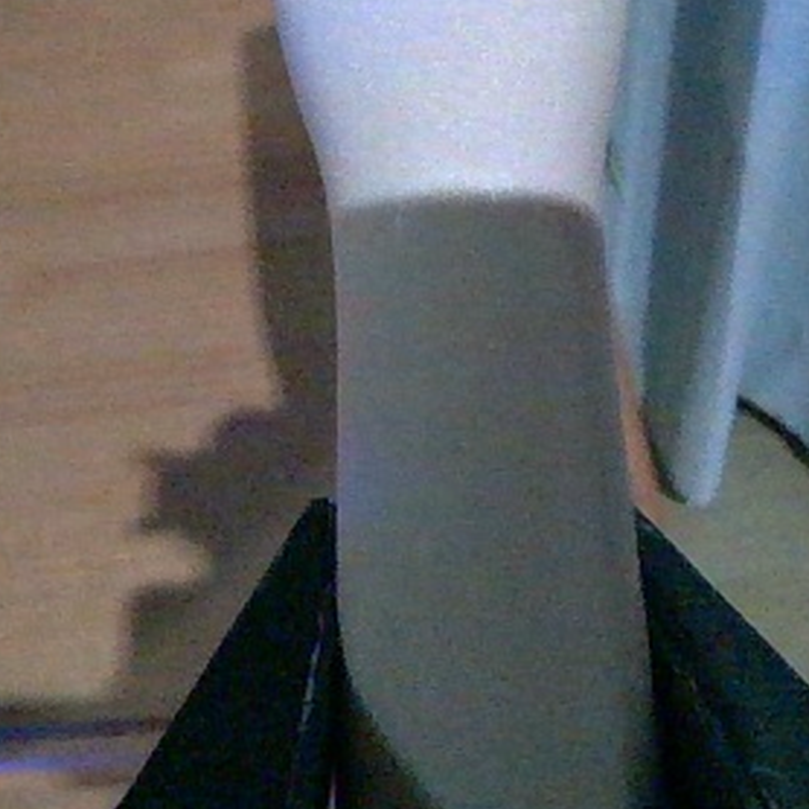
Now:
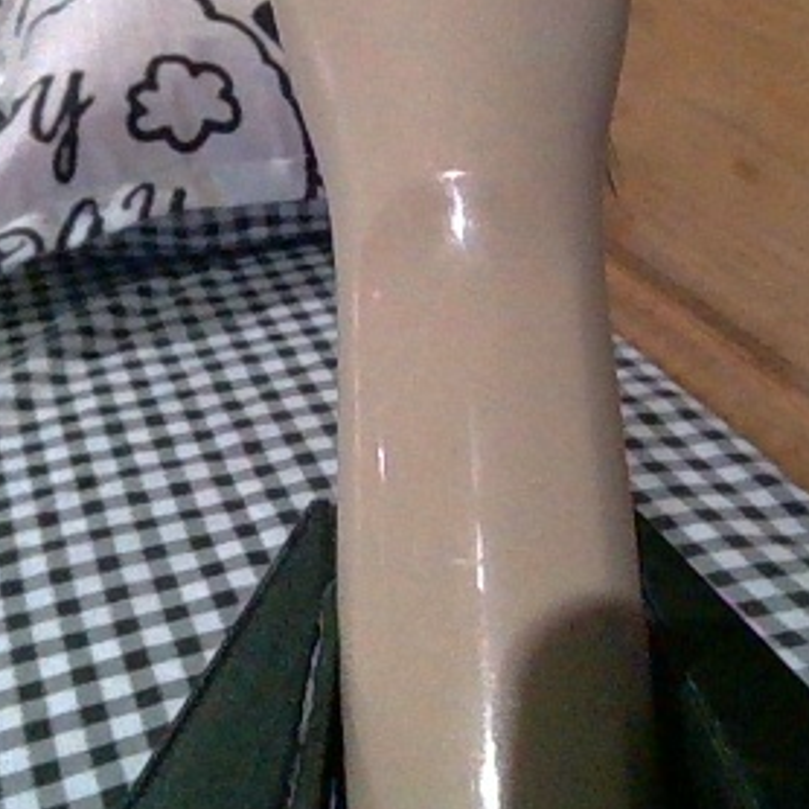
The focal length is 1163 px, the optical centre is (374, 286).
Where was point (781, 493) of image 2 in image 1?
out of view
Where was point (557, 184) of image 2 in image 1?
moved
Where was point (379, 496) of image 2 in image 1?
moved
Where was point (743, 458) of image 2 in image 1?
out of view
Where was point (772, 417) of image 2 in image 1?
out of view
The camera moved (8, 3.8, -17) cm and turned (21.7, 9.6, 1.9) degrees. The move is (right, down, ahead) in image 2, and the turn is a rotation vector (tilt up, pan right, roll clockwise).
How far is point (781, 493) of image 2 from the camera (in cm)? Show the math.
In image 1: out of view, so can't triangulate
Depth ≈ 57.7 cm
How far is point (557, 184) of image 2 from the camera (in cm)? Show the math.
In image 1: it moved, so can't triangulate
Depth ≈ 9.4 cm
